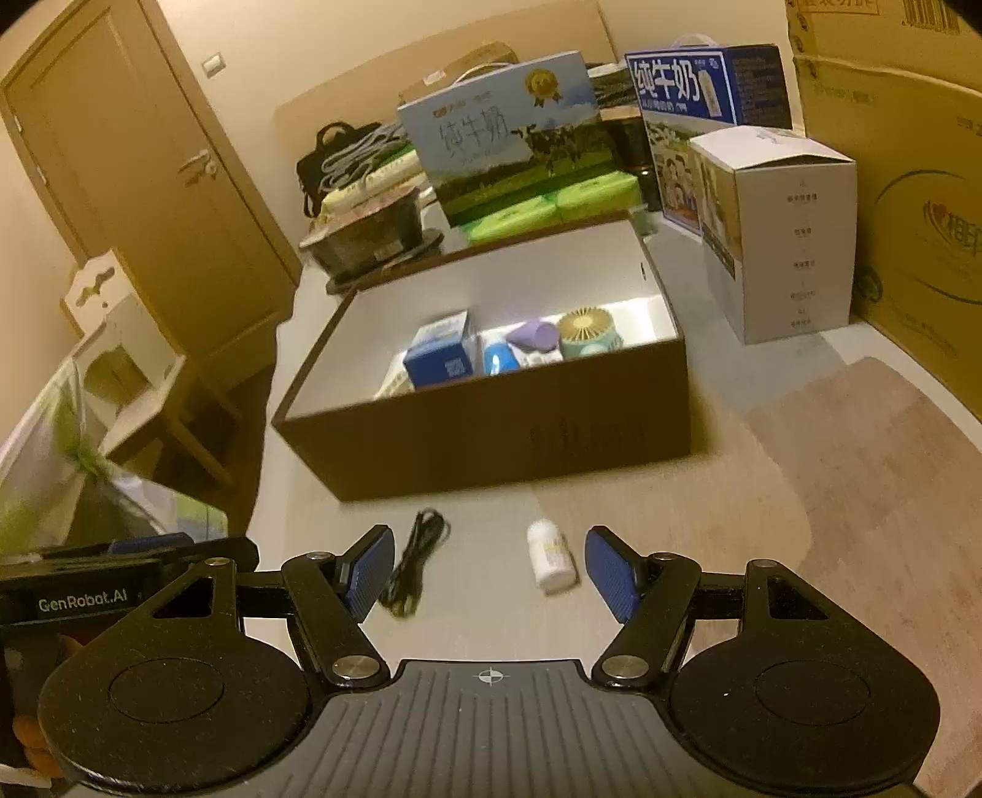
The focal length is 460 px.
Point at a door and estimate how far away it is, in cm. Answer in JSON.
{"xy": [142, 185], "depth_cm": 127.9}
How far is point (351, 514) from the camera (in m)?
0.435
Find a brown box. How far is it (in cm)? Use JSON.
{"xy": [491, 442], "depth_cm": 35.6}
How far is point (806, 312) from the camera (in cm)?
36.7
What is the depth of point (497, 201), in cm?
61.6
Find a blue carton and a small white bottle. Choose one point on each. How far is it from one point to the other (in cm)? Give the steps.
Blue carton: pixel (439, 360), depth ≈ 45.9 cm
Small white bottle: pixel (551, 554), depth ≈ 30.4 cm
Gap in the image plane ≈ 18.0 cm
Depth gap = 45.9 − 30.4 = 15.5 cm
Distance = √(gap in the image plane² + depth gap²) = √(18.0² + 15.5²) = 23.8 cm
